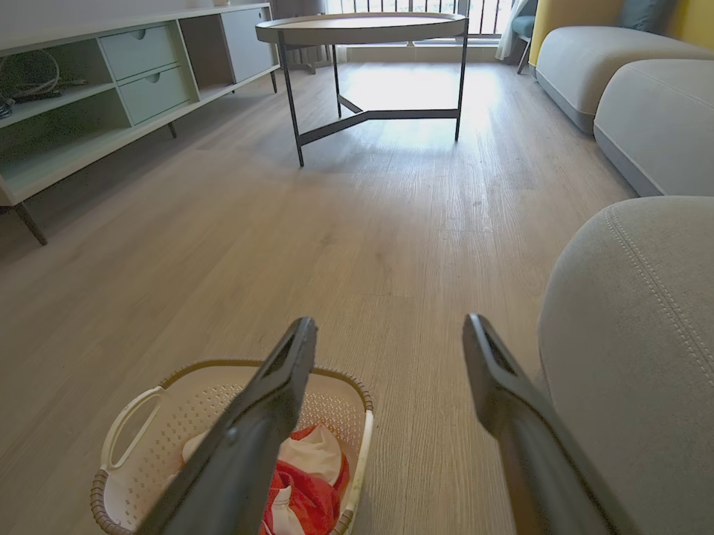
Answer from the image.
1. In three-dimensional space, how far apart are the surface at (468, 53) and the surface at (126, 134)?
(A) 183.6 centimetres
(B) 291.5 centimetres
B
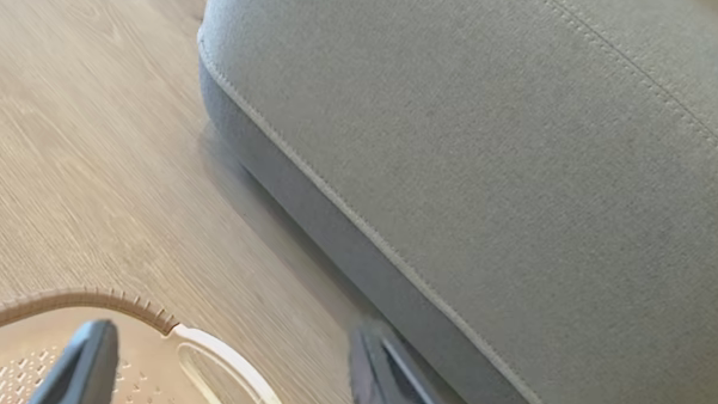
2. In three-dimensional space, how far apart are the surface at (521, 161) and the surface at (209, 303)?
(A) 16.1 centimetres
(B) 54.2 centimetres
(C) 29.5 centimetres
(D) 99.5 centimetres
C
